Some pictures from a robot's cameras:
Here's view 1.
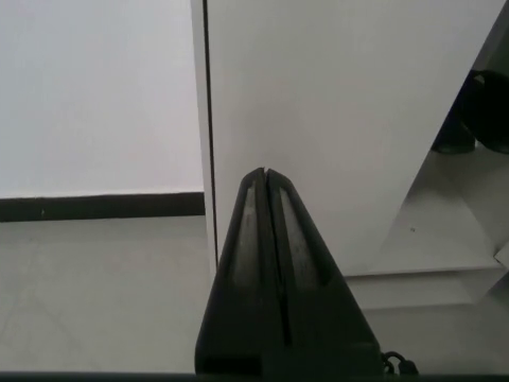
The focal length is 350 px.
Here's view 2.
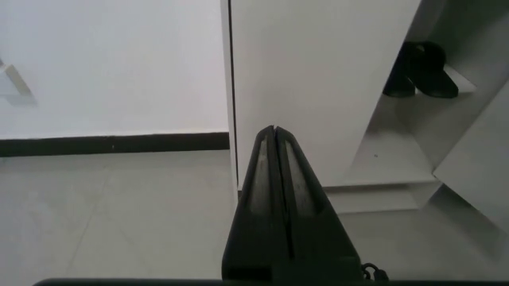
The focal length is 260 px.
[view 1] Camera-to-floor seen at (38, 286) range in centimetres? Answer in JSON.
{"estimate_cm": 73.8}
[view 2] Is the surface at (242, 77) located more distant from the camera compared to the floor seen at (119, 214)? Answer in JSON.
{"estimate": false}
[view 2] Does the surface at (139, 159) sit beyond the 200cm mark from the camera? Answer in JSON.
{"estimate": false}
